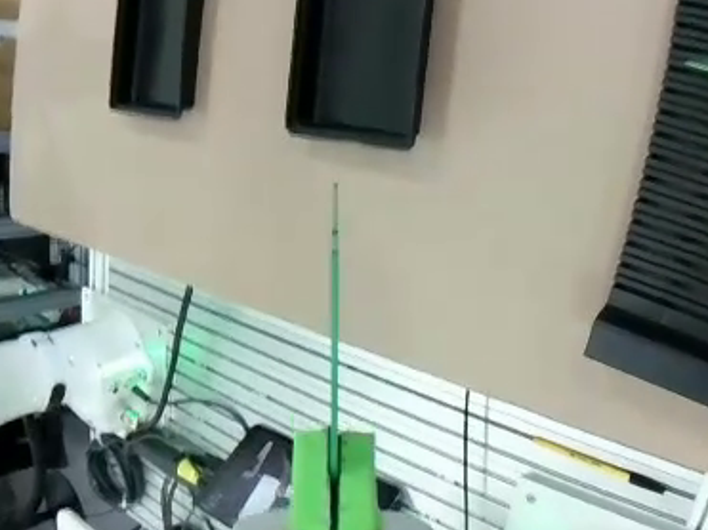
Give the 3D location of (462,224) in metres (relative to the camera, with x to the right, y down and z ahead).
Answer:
(0.090, -0.034, 0.559)

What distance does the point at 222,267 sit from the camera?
0.732m

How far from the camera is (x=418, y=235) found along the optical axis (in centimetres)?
58.6

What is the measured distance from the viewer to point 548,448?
2.233 feet

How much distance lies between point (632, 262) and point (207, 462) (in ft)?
2.456

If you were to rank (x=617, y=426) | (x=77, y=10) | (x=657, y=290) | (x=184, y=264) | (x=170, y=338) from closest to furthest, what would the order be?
(x=657, y=290) < (x=617, y=426) < (x=184, y=264) < (x=77, y=10) < (x=170, y=338)

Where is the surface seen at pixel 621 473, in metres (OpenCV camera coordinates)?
(0.273, 0.209, 0.634)

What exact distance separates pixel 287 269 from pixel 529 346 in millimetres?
258

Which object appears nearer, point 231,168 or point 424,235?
point 424,235

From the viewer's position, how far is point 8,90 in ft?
6.282

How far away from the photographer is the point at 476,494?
0.740 meters

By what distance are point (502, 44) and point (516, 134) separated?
2.88 inches

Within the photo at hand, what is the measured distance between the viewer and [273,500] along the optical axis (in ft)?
2.719

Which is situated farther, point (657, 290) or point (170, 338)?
point (170, 338)

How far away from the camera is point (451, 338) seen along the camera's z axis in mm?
578

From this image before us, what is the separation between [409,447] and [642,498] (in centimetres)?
28.2

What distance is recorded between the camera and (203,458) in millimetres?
1001

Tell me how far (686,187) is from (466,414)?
1.273 ft

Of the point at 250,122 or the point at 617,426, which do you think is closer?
the point at 617,426

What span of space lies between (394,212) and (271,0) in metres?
0.253

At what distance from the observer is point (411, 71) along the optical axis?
1.864ft

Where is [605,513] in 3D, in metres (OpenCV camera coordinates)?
(0.261, 0.253, 0.636)

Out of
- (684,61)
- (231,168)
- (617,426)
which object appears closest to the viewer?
(684,61)
